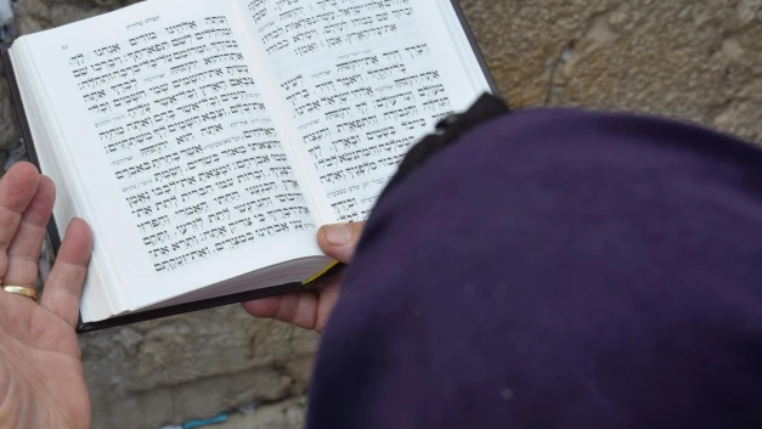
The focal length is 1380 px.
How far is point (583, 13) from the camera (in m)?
0.932
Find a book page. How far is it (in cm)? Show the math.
Position in the image: (173, 145)
Opposite edges: (109, 13), (238, 274)
Size in the image = sqrt((238 - 109)**2 + (274 - 13)**2) = 291 px
Real size ~ 15.1 cm
Depth = focal length * real size / size in the image = 1380 * 15.1 / 291 = 71.6 cm
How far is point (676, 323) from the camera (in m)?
0.432
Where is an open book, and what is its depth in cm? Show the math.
Position in the image: (241, 118)
Opposite edges: (55, 224), (452, 1)
Size in the image = sqrt((452 - 55)**2 + (224 - 1)**2) = 455 px
Real size ~ 24.0 cm
Depth = focal length * real size / size in the image = 1380 * 24.0 / 455 = 72.8 cm
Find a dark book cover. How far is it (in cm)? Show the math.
Position in the image: (218, 299)
Opposite edges: (57, 252), (484, 66)
Size in the image = sqrt((484 - 57)**2 + (252 - 66)**2) = 466 px
Real size ~ 24.1 cm
Depth = focal length * real size / size in the image = 1380 * 24.1 / 466 = 71.4 cm
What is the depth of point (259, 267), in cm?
69.1
